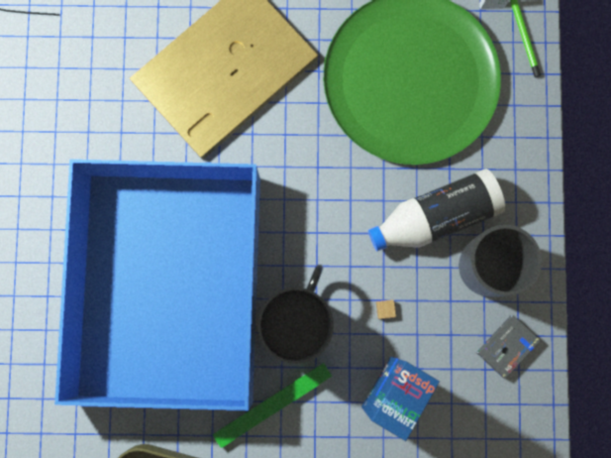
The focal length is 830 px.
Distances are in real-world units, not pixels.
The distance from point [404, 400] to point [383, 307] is 19 cm.
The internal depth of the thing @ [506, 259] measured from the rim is 9 cm.
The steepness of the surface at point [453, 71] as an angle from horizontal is 0°.
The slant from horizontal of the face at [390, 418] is 0°.
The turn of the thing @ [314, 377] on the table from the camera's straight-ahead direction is 58°.
